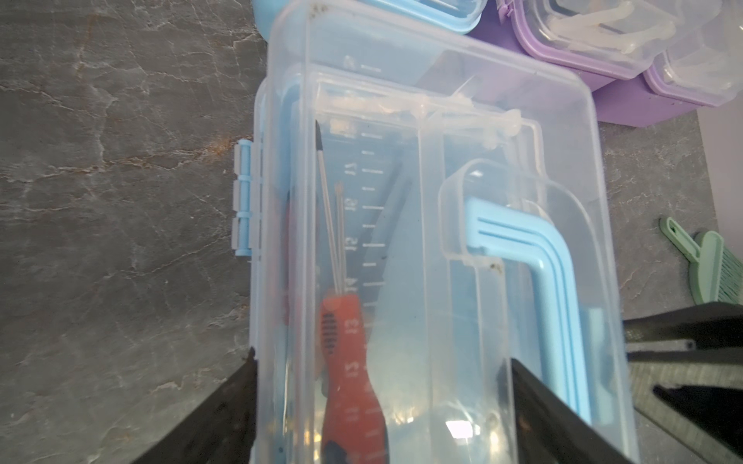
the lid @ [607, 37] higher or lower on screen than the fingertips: higher
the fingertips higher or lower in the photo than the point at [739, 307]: lower
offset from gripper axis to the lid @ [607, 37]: right: 7.3 inches / up: 4.8 inches
